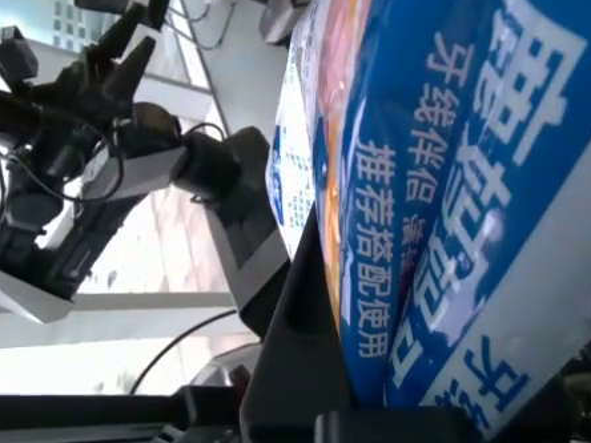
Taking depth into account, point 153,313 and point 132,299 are 10.4 cm apart.
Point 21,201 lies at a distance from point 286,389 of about 53.5 cm.
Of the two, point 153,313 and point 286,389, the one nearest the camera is point 286,389.
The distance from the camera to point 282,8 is 191.1 cm.
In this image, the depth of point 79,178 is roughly 52.0 cm.
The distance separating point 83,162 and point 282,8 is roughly 166.0 cm.
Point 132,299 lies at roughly 187.7 cm from the camera.
